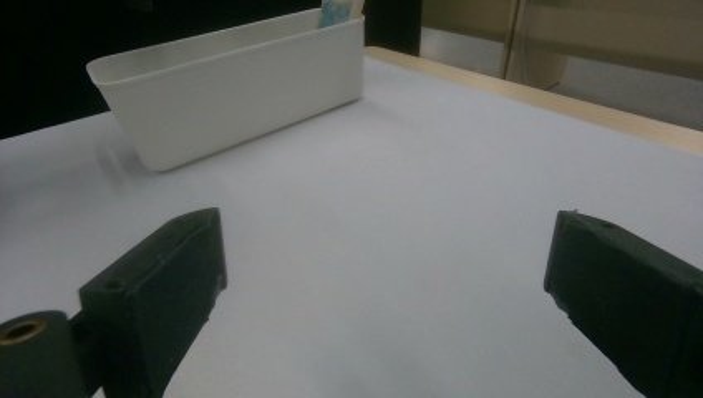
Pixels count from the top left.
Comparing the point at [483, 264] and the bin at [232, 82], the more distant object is the bin at [232, 82].
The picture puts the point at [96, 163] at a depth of 38.0 cm.
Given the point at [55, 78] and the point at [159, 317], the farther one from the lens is the point at [55, 78].
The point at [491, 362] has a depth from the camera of 18.6 cm.
